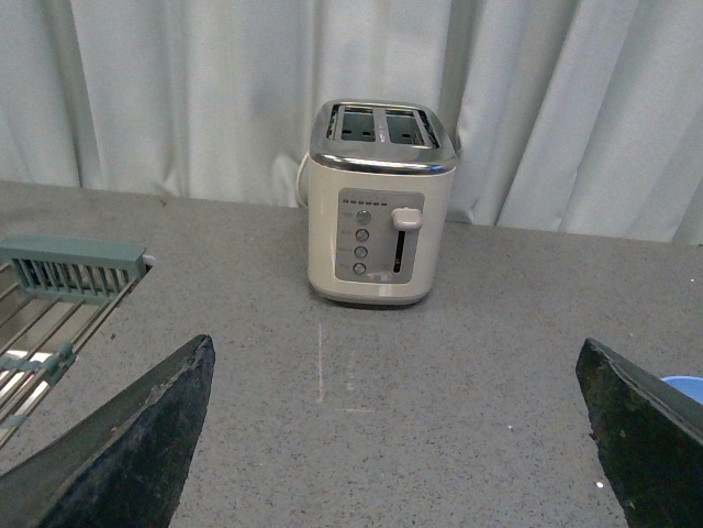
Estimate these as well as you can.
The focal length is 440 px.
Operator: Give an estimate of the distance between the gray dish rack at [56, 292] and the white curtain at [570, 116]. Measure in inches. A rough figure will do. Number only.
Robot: 30
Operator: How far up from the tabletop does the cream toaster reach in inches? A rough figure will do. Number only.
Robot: 8
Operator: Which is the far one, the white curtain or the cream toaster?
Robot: white curtain
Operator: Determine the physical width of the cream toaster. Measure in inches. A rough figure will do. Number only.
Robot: 6
